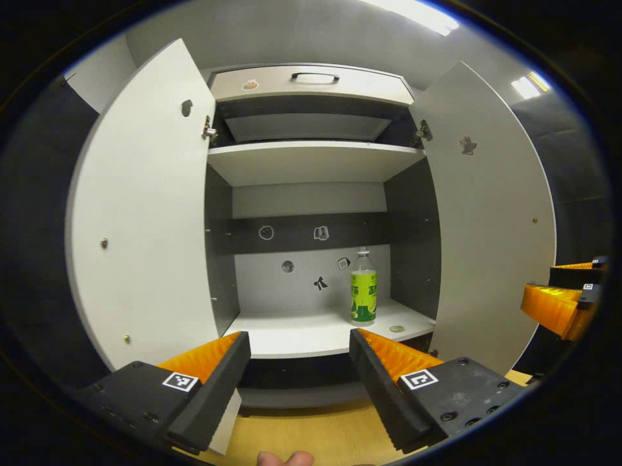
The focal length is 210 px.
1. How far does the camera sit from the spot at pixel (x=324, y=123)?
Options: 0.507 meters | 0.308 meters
0.507 meters
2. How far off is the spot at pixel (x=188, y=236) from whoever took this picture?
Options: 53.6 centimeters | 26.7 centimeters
26.7 centimeters
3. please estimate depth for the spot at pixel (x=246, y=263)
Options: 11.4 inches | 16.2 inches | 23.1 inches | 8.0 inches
23.1 inches
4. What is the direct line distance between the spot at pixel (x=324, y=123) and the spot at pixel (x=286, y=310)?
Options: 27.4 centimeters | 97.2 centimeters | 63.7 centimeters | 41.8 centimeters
63.7 centimeters
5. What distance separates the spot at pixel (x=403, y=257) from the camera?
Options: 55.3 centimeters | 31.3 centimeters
55.3 centimeters
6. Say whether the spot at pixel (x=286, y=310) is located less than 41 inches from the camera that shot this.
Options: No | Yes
Yes
